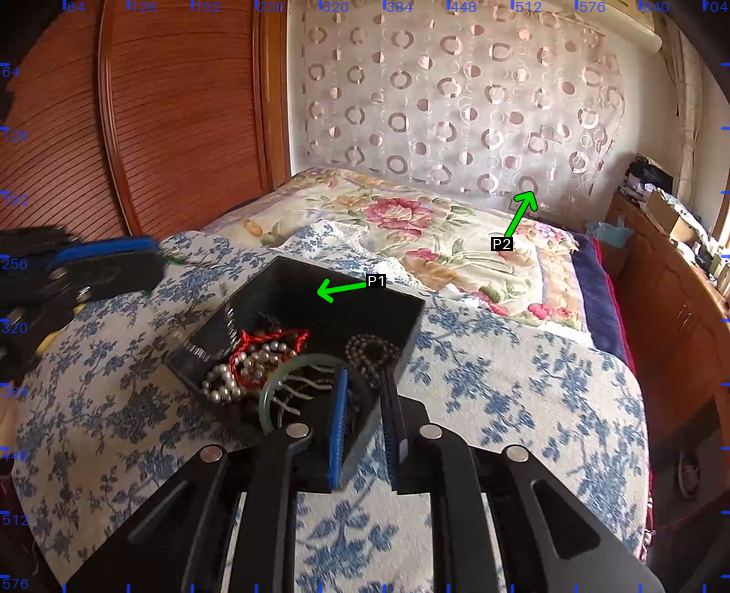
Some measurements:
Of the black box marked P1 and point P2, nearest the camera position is the black box marked P1.
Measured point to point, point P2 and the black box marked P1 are 194.3 cm apart.
